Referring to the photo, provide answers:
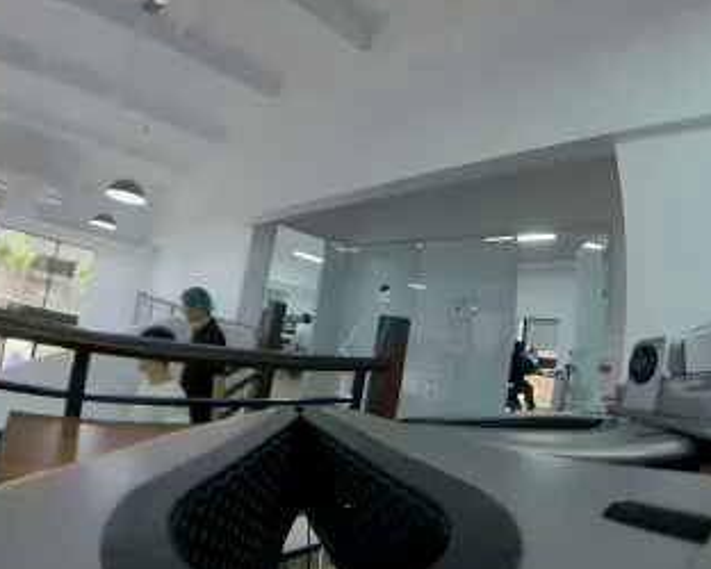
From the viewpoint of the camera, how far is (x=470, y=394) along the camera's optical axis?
3.70 metres

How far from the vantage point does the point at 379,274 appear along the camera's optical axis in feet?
15.98

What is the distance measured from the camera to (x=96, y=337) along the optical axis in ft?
3.27

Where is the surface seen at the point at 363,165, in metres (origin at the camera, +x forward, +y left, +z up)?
(2.453, -0.074, 0.878)

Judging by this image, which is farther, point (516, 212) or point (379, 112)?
point (516, 212)

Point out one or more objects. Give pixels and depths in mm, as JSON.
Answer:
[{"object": "table", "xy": [74, 442], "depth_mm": 765}, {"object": "black railing", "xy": [30, 328], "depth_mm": 831}]

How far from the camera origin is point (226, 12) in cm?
244.5

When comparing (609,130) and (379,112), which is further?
(379,112)

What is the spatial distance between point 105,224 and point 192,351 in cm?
573.3

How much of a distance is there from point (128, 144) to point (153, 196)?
1.48 m

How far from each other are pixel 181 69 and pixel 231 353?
361.3 cm

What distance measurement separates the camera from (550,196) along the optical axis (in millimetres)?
3288

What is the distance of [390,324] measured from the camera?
215.6cm

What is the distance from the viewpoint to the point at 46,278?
16.436ft

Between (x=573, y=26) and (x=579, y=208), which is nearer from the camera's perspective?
(x=573, y=26)

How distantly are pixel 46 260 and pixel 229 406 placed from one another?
6.38m

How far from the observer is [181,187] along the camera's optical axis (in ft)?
18.43

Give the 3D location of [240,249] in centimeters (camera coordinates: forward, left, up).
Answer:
(423.9, 147.4, 44.0)
